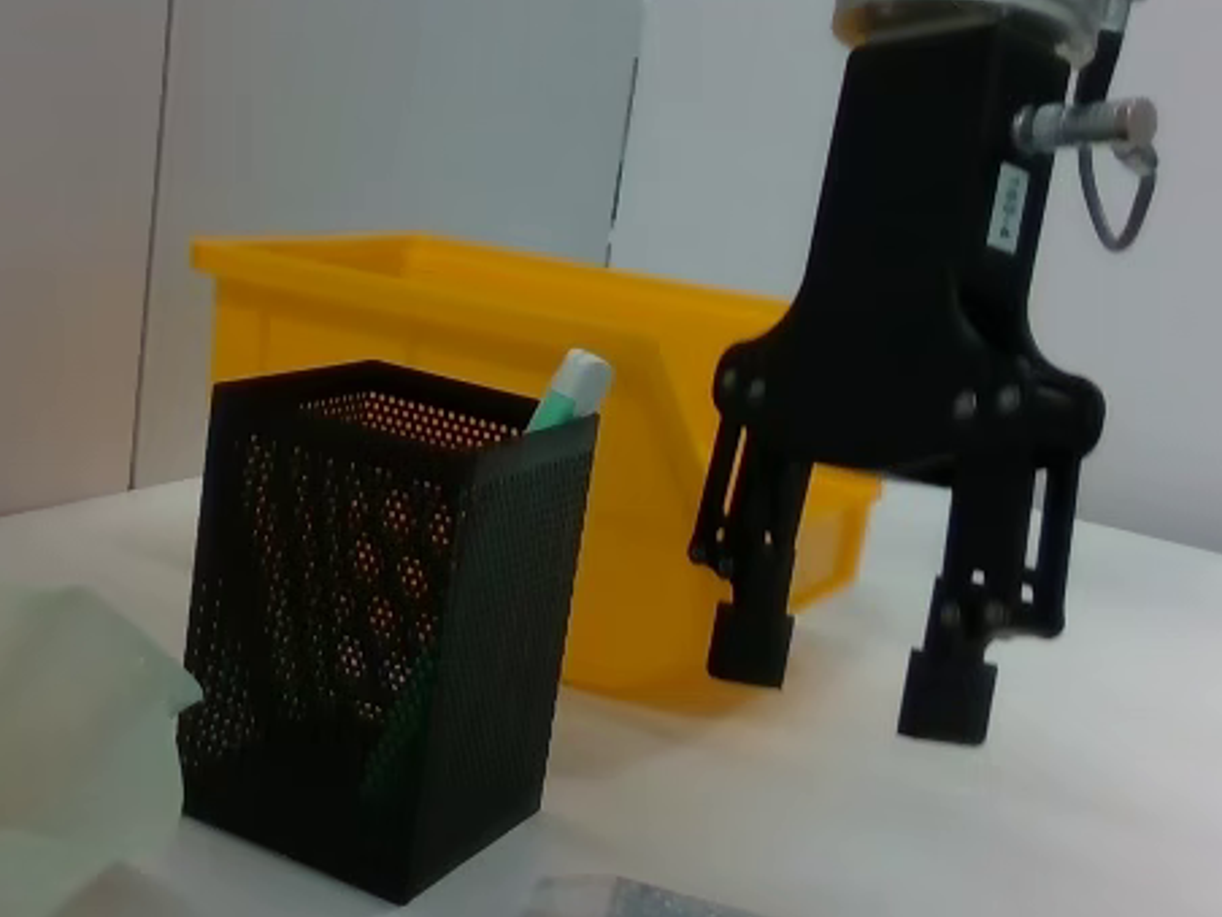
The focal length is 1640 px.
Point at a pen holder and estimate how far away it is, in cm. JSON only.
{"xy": [385, 531], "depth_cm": 37.5}
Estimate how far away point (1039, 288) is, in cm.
90.1
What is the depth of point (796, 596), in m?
0.55
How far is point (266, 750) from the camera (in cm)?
39.8
